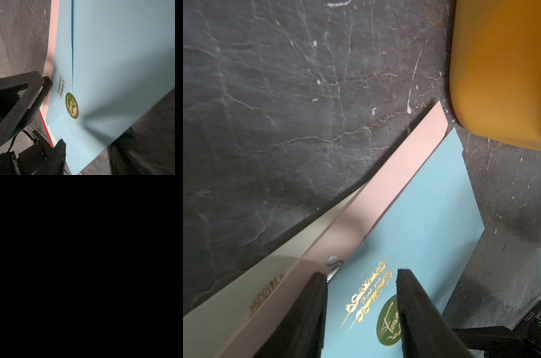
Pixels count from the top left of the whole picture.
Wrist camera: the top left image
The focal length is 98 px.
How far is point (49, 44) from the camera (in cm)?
13.4
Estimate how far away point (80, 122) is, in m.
0.121
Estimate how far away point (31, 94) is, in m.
0.107
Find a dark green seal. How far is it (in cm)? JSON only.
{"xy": [72, 106], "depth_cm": 12.6}
